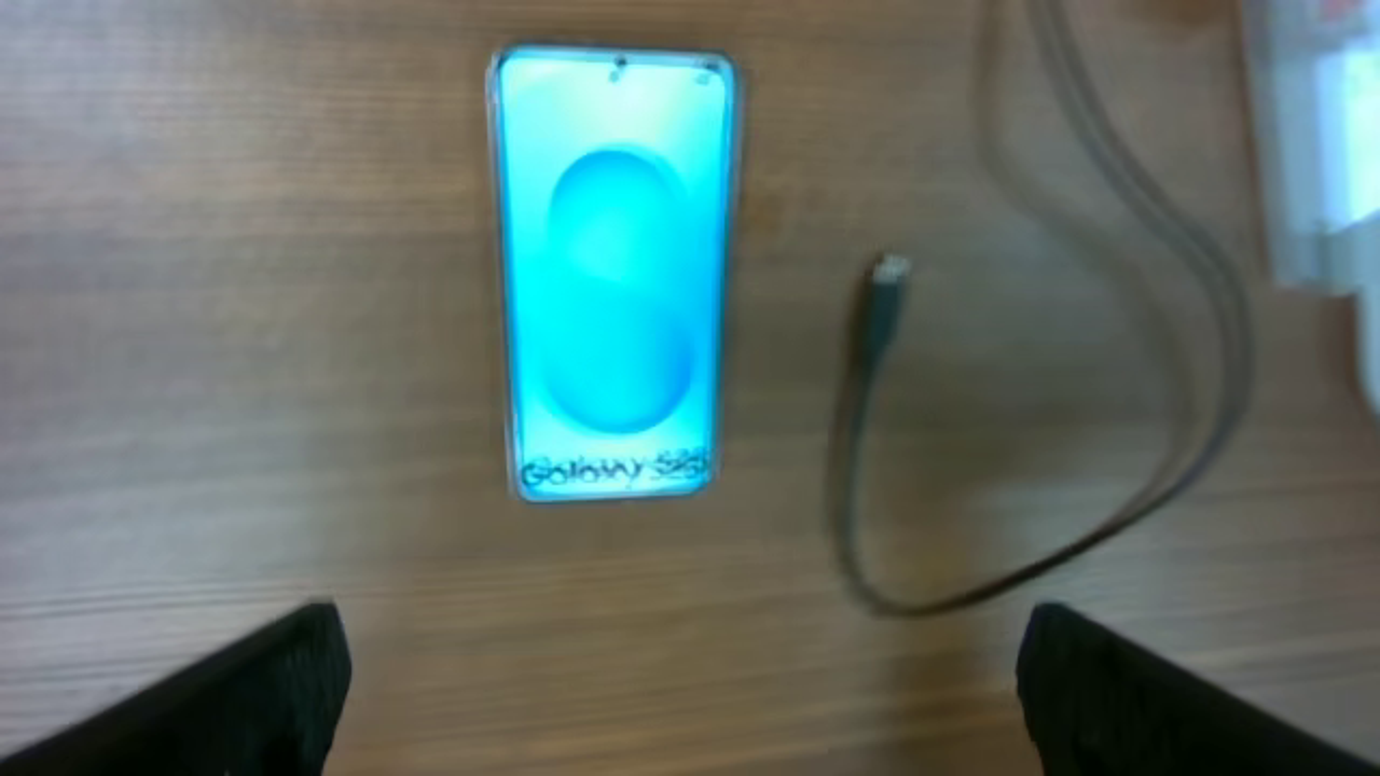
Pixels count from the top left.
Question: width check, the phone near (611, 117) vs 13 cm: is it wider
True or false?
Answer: false

